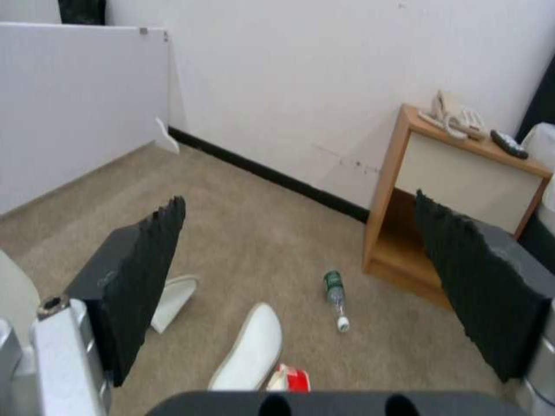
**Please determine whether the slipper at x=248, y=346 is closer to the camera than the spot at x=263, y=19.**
yes

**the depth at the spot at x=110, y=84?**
About 109.7 cm from the camera.

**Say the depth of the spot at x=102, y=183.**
The camera is 109.5 cm from the spot at x=102, y=183.

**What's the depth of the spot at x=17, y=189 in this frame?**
85.6 cm.

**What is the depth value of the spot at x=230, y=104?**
Roughly 136.2 cm from the viewpoint.

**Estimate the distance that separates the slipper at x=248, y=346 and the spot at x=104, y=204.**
About 69.7 cm apart.

